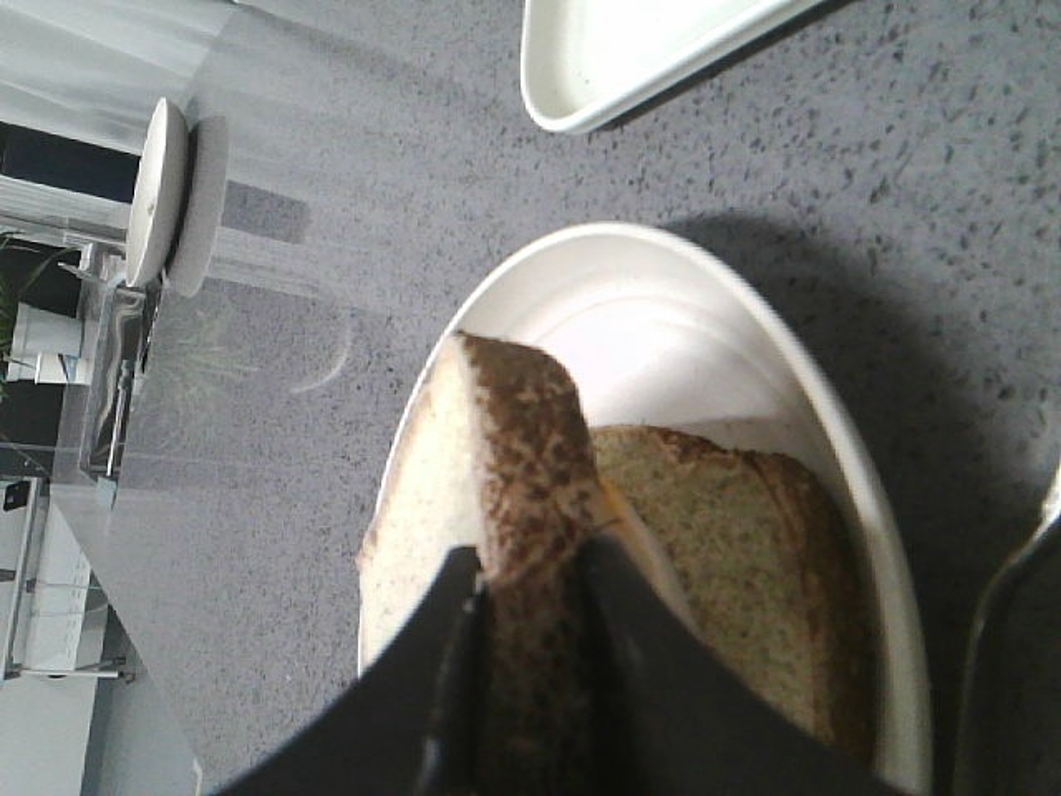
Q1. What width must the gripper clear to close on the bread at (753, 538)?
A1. about 1.1 in

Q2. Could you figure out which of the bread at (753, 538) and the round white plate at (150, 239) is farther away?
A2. the round white plate

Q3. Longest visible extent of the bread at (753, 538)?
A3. about 2.3 in

